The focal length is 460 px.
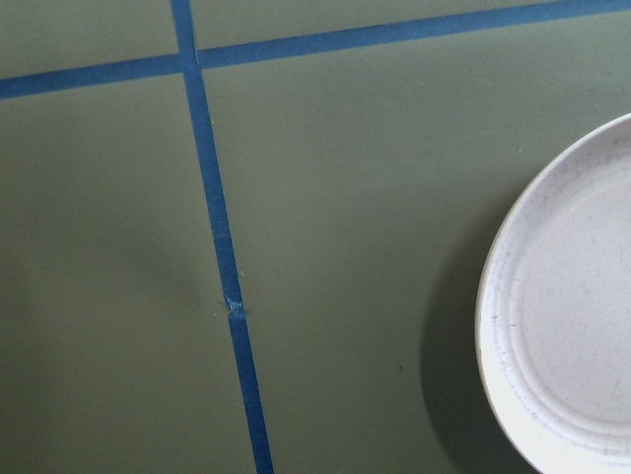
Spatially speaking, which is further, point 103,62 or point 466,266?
point 466,266

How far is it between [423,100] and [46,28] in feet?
0.66

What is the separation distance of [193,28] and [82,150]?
88 millimetres

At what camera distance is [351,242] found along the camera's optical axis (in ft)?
0.85

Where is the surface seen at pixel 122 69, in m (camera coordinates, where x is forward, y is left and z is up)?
(0.241, 0.102, 0.089)

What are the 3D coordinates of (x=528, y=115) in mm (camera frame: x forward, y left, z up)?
(259, -120, 70)

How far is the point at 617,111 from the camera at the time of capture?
26.2 cm

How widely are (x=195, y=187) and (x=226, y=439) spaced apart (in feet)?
0.48

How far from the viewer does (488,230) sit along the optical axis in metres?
0.27

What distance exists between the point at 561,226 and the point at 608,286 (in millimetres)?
47

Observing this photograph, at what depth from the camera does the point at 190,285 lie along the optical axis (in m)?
0.26

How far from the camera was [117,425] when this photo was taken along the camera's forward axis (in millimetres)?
263

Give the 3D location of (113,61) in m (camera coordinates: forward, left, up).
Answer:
(0.240, 0.106, 0.093)

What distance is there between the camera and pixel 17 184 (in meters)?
0.24

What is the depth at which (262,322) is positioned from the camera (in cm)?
26.2

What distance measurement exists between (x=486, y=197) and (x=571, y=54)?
0.303ft

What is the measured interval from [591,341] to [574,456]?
0.224ft

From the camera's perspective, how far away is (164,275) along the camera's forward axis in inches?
10.04

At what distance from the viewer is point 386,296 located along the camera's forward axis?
0.871 feet
